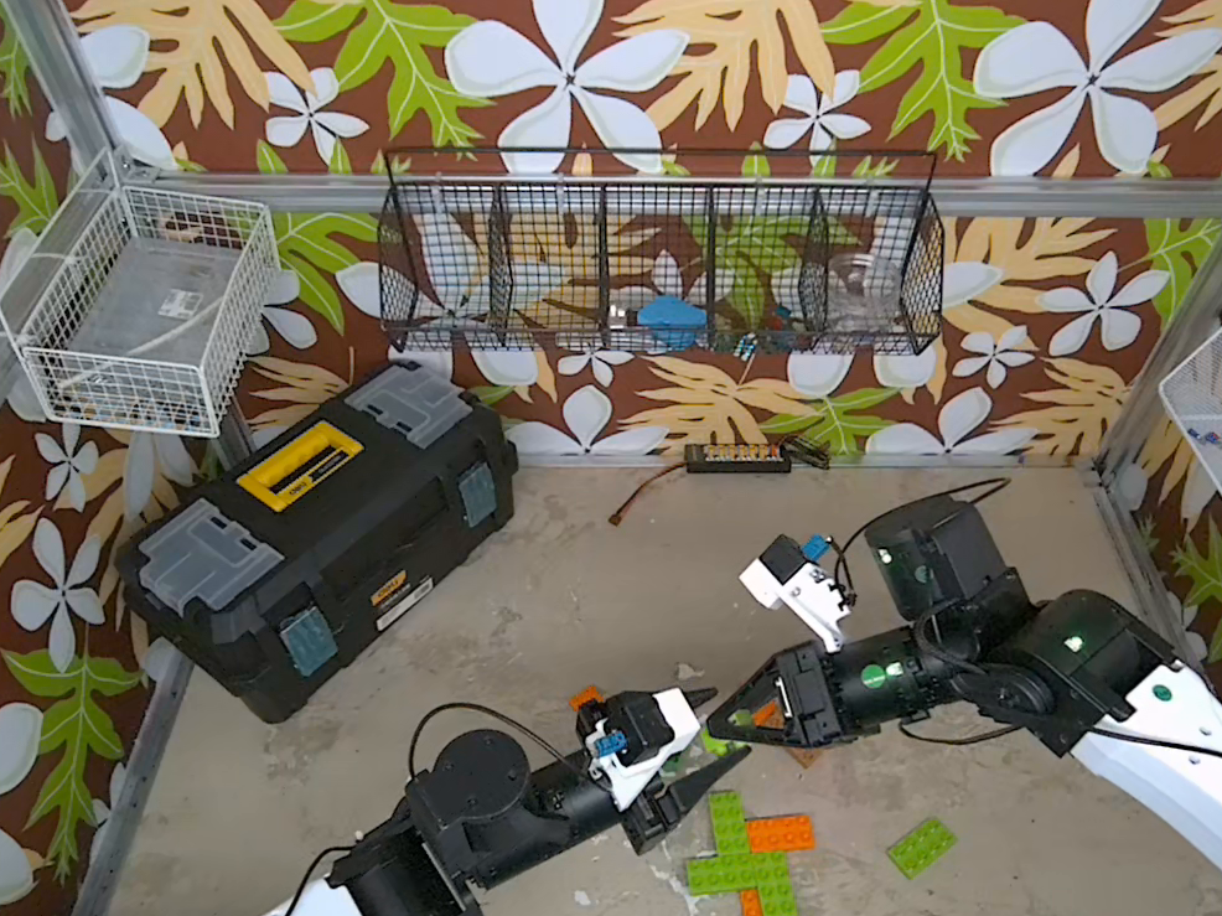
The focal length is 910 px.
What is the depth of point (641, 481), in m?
1.216
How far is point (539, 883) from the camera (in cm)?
89.0
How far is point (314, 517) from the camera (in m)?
0.942
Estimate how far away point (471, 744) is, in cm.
54.3
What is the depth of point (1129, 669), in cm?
48.7
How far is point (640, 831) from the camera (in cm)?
58.5
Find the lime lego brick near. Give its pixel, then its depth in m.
(921, 849), 0.901 m
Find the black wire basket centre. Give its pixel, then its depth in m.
(568, 248), 1.002 m
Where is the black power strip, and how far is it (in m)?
(697, 460), 1.225 m
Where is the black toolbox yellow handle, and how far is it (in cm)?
(257, 585), 87.8 cm
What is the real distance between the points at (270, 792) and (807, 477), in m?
0.758
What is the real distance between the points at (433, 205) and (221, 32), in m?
0.235
